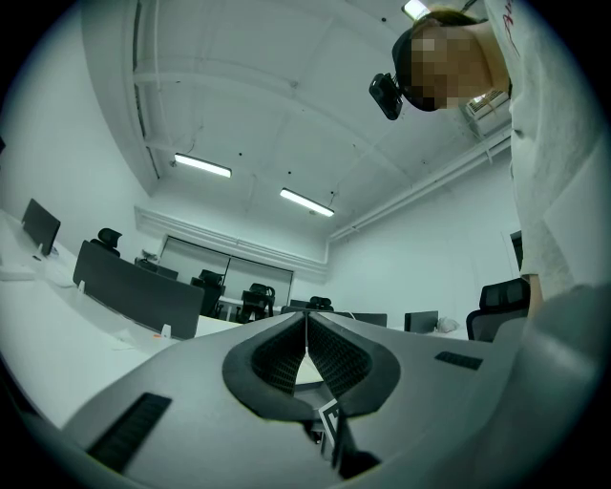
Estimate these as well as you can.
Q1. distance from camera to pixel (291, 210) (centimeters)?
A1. 403.6cm

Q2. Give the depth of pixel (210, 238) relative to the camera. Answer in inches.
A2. 128.2in

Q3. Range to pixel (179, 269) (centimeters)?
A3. 291.0cm

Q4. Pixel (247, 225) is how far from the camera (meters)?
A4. 3.722m

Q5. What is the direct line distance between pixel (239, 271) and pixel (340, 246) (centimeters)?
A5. 295.8cm

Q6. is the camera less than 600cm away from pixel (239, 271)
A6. yes

